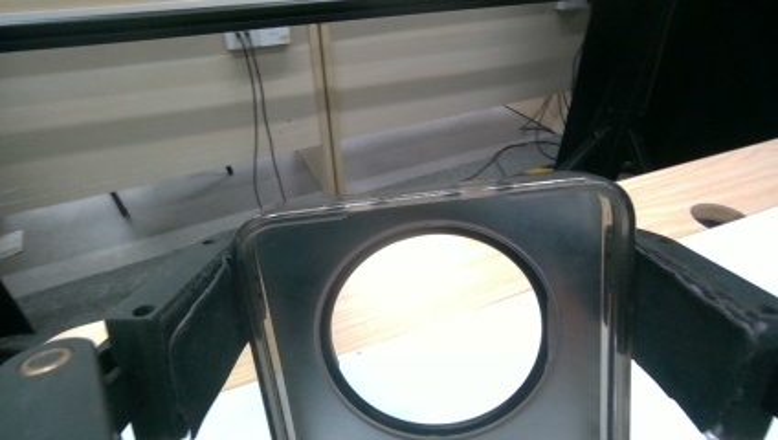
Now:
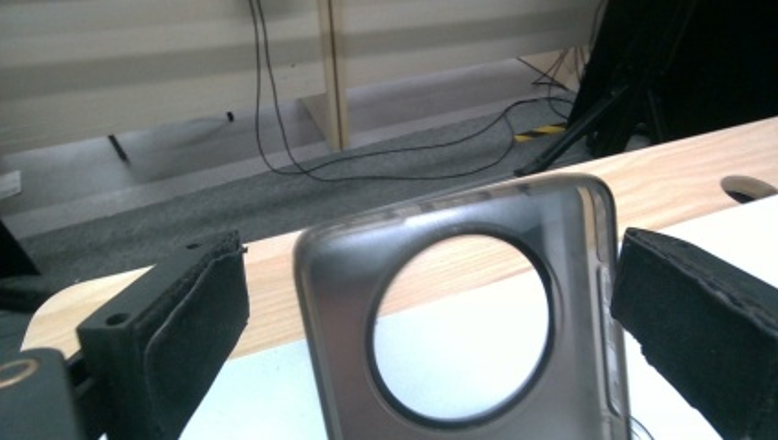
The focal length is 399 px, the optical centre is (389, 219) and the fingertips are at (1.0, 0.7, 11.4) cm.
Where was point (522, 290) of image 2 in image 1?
[516, 310]
